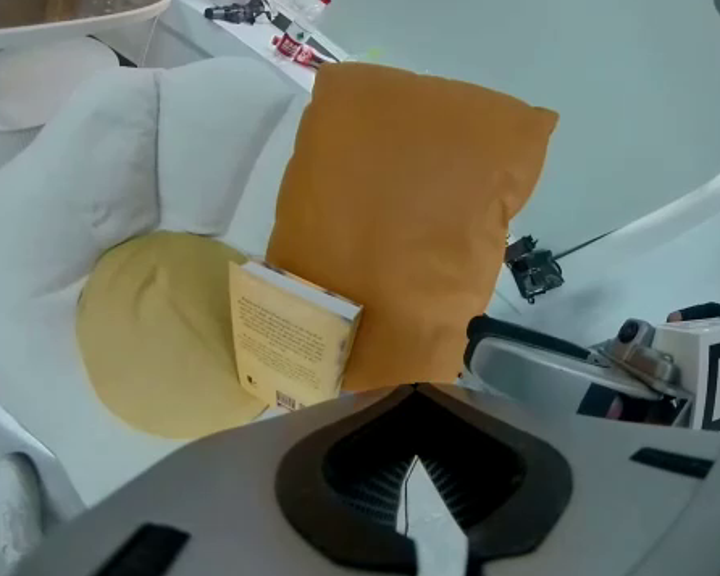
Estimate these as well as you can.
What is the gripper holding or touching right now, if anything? The gripper does not appear to be holding anything.
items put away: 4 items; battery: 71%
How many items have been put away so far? So far, 4 items have been put away.
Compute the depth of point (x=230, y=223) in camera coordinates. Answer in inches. 18.7 inches, roughly.
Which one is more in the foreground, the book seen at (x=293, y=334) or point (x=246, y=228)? The book seen at (x=293, y=334) is the nearer one.
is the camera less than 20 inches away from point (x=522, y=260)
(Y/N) N.
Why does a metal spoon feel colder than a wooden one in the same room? Metal conducts heat away from your hand faster than wood does.
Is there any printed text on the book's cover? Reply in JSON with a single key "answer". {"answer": "yes"}
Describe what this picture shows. A camera above a gripper looks down at a pale sofa with cushions and a book on it, with a bottle and some equipment in the background.
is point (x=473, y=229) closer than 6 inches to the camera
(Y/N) N.
